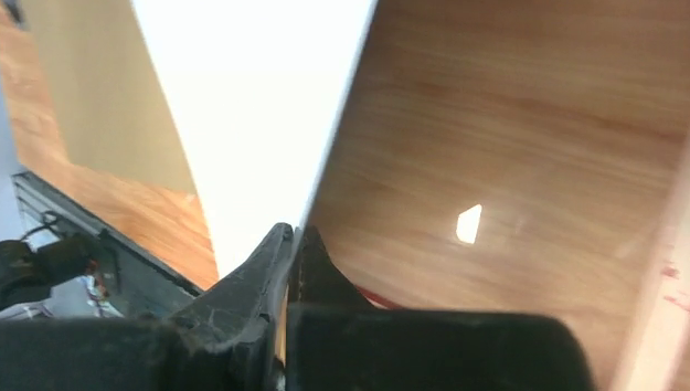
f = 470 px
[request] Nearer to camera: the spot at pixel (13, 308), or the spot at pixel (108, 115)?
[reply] the spot at pixel (108, 115)
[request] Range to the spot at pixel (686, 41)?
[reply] 7.8 inches
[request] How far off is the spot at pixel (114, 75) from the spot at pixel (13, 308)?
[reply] 15.7 inches
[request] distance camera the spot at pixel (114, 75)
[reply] 18.1 inches
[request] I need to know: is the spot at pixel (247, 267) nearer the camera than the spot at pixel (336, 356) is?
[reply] no
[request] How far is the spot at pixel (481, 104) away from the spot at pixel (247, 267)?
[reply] 7.6 inches
